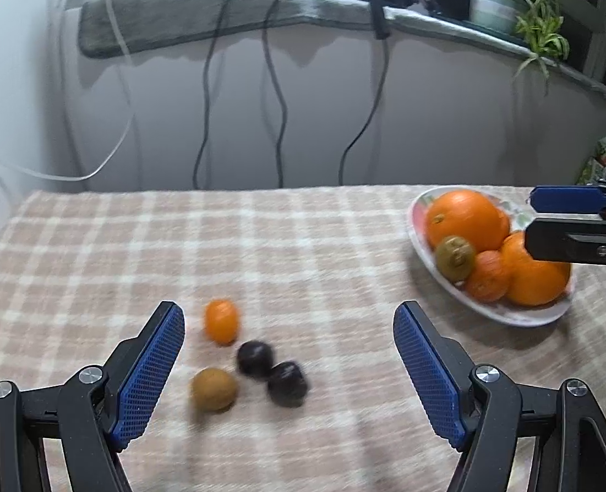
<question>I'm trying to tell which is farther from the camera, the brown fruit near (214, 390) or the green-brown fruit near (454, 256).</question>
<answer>Farther: the green-brown fruit</answer>
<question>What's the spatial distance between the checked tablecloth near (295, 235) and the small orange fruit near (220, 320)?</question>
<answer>11.7 centimeters or so.</answer>
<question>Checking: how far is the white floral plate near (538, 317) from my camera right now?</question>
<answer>About 21.3 centimeters.</answer>
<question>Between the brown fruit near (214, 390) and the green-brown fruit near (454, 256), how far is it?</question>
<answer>About 17.5 centimeters.</answer>
